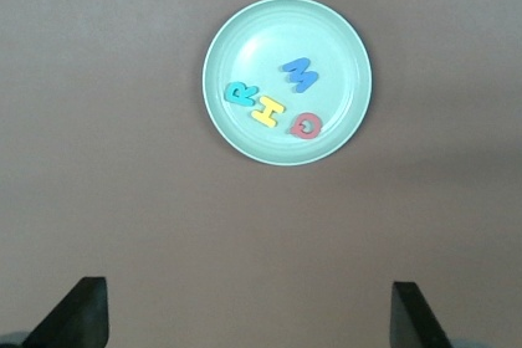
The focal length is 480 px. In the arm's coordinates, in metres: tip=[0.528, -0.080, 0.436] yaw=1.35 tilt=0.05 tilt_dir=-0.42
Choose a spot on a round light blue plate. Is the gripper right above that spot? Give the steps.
Round light blue plate: pixel (286, 71)
Going straight down, the gripper lands at: (276, 126)
Offset right in the image ≈ 0.014 m
Offset up in the image ≈ 0.068 m
Image right, in the arm's axes = (cos(yaw), sin(yaw)) = (cos(1.35), sin(1.35)) = (0.219, 0.976)
Image up, in the arm's axes = (-sin(yaw), cos(yaw)) = (-0.976, 0.219)
Move = offset right × image right + offset up × image up = 0.014 × (0.219, 0.976) + 0.068 × (-0.976, 0.219) = (-0.063, 0.029) m
Goal = tip + move = (0.528, -0.080) + (-0.063, 0.029) = (0.465, -0.051) m
Length of the move = √((-0.063)² + 0.029²) = 0.069 m
Lined up (within 0.02 m)? 0.069 ≥ 0.02, so no
